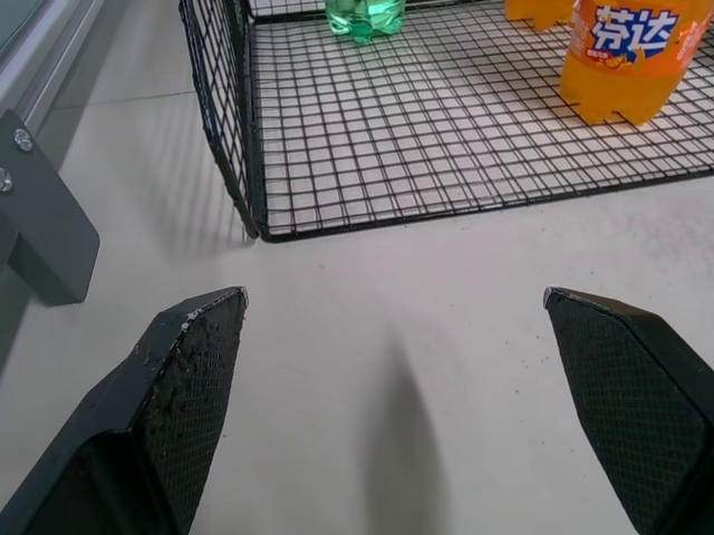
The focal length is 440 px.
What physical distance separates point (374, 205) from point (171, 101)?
0.542ft

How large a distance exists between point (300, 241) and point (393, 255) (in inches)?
1.67

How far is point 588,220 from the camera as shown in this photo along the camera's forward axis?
0.206 metres

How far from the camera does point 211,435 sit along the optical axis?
0.079 meters

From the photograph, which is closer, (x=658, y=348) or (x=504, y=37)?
(x=658, y=348)

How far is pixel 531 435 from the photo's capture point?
13.8 centimetres

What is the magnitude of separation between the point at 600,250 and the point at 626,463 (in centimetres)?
14.1

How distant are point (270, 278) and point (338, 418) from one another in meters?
0.068

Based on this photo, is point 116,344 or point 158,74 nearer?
point 116,344

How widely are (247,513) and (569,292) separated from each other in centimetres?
10.5

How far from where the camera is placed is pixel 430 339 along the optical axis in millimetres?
163

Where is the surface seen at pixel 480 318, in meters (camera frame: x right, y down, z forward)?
(0.047, 0.019, 0.169)

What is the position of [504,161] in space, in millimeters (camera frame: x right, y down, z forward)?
(79, -58, 235)

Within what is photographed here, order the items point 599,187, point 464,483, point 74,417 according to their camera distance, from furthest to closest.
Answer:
point 599,187 → point 464,483 → point 74,417

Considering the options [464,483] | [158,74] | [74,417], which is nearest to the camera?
[74,417]

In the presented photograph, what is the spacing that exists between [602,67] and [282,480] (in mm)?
238

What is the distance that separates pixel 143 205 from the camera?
21.8 centimetres

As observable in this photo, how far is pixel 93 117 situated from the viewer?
0.273 metres

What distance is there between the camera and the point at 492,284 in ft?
0.588

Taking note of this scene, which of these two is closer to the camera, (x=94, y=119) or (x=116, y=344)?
(x=116, y=344)

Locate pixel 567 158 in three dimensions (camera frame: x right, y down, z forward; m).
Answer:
(0.112, -0.059, 0.234)

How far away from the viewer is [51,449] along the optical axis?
5.5cm

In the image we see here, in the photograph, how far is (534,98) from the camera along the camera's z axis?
27.1 centimetres
